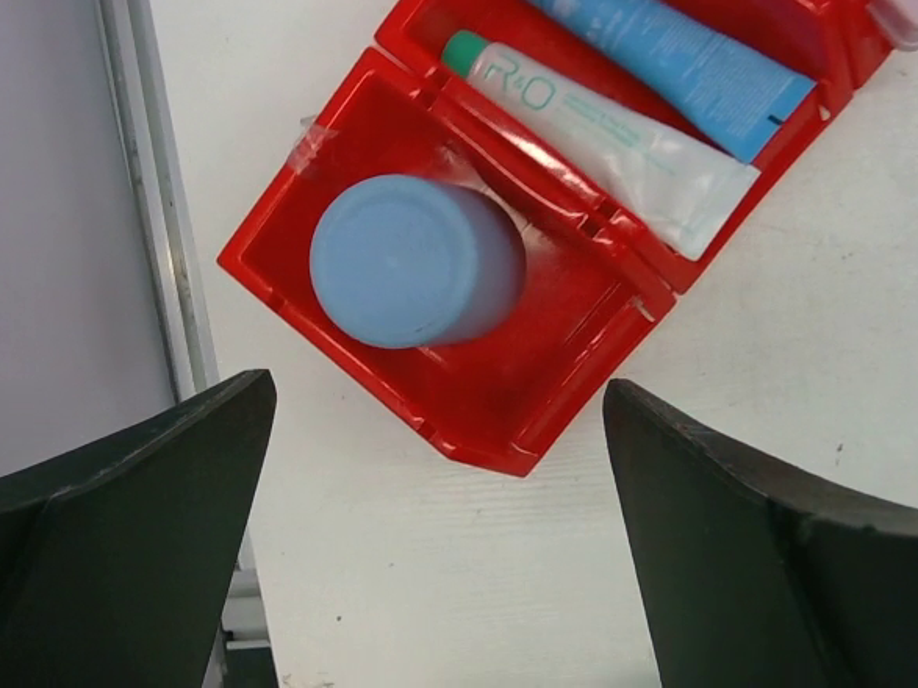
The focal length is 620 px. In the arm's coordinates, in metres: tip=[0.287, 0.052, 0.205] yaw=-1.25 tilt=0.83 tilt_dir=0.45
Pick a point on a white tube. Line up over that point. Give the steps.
White tube: pixel (684, 186)
Going straight down, the gripper lands at: (500, 330)
Offset right in the picture ~ 0.084 m
Offset up in the picture ~ 0.069 m
Picture right, in the arm's axes = (cos(yaw), sin(yaw)) = (cos(-1.25), sin(-1.25)) = (0.315, -0.949)
Picture up, in the arm's axes = (-sin(yaw), cos(yaw)) = (0.949, 0.315)
Move = offset right * picture right + offset up * picture up = 0.084 * (0.315, -0.949) + 0.069 * (0.949, 0.315) = (0.092, -0.058) m
Goal = tip + move = (0.287, 0.052) + (0.092, -0.058) = (0.379, -0.006) m
Length of the move = sqrt(0.092**2 + (-0.058)**2) = 0.109 m
Already lined up (within 0.02 m)? 0.109 >= 0.02, so no
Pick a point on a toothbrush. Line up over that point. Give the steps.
Toothbrush: pixel (906, 0)
Going straight down, the gripper lands at: (500, 330)
Offset right in the picture ~ 0.160 m
Offset up in the picture ~ 0.135 m
Picture right, in the arm's axes = (cos(yaw), sin(yaw)) = (cos(-1.25), sin(-1.25)) = (0.315, -0.949)
Picture up, in the arm's axes = (-sin(yaw), cos(yaw)) = (0.949, 0.315)
Move = offset right * picture right + offset up * picture up = 0.160 * (0.315, -0.949) + 0.135 * (0.949, 0.315) = (0.179, -0.109) m
Goal = tip + move = (0.287, 0.052) + (0.179, -0.109) = (0.466, -0.057) m
Length of the move = sqrt(0.179**2 + (-0.109)**2) = 0.210 m
Already lined up (within 0.02 m)? 0.210 >= 0.02, so no
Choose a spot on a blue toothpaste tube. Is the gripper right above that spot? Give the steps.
Blue toothpaste tube: pixel (732, 93)
Going straight down, the gripper lands at: (500, 330)
Offset right in the picture ~ 0.105 m
Offset up in the picture ~ 0.110 m
Picture right, in the arm's axes = (cos(yaw), sin(yaw)) = (cos(-1.25), sin(-1.25)) = (0.315, -0.949)
Picture up, in the arm's axes = (-sin(yaw), cos(yaw)) = (0.949, 0.315)
Move = offset right * picture right + offset up * picture up = 0.105 * (0.315, -0.949) + 0.110 * (0.949, 0.315) = (0.137, -0.065) m
Goal = tip + move = (0.287, 0.052) + (0.137, -0.065) = (0.424, -0.013) m
Length of the move = sqrt(0.137**2 + (-0.065)**2) = 0.152 m
Lined up (within 0.02 m)? 0.152 >= 0.02, so no
